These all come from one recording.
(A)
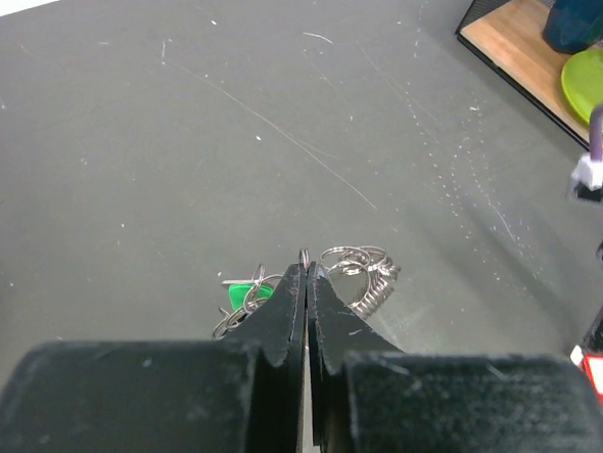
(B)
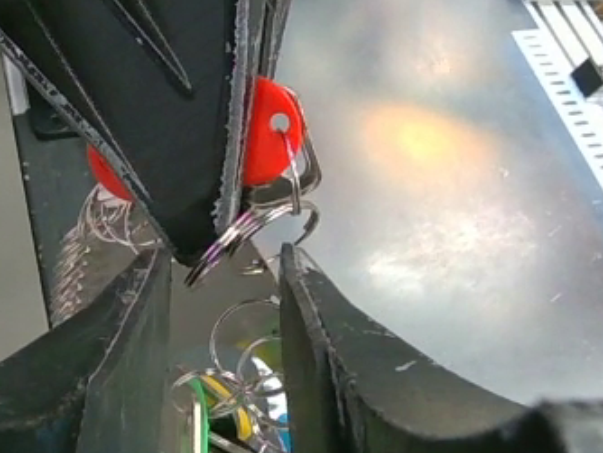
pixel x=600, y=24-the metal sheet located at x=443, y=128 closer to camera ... the metal sheet located at x=443, y=128
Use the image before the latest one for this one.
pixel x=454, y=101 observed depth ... 50 centimetres
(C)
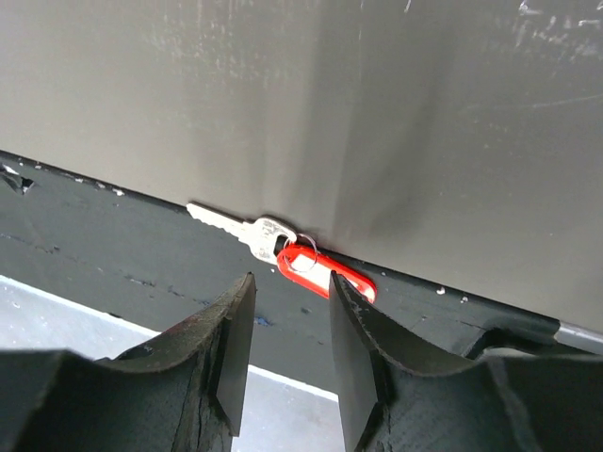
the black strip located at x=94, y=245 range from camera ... 21 centimetres
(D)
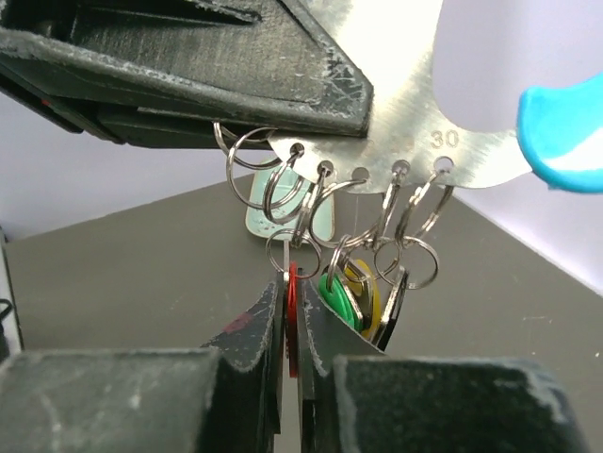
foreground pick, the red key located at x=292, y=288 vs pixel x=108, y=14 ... pixel x=108, y=14
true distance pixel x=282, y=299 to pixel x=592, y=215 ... 64 centimetres
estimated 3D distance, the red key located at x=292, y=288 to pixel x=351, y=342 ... 4 centimetres
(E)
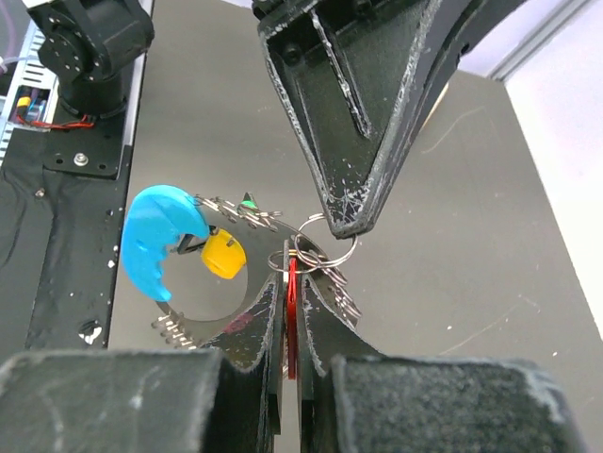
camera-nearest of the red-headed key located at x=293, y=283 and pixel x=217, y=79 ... the red-headed key located at x=293, y=283
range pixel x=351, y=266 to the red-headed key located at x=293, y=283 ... 35 centimetres
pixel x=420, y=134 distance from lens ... 62 centimetres
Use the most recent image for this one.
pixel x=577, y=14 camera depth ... 68 centimetres
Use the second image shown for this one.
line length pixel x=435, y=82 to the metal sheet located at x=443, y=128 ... 5 centimetres
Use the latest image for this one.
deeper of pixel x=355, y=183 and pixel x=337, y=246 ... pixel x=337, y=246
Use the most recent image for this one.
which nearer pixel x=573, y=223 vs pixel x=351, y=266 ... pixel x=351, y=266
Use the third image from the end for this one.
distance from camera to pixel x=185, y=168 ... 15 centimetres
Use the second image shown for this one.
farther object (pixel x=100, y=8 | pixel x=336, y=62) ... pixel x=336, y=62
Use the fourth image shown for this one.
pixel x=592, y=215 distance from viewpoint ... 56 centimetres
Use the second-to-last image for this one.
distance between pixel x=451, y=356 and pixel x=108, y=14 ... 48 centimetres
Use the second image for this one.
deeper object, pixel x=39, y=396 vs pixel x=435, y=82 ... pixel x=435, y=82
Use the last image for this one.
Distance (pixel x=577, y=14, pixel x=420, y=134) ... 40 centimetres
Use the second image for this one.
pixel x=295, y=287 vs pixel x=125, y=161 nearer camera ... pixel x=295, y=287
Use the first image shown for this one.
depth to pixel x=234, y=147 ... 44 centimetres
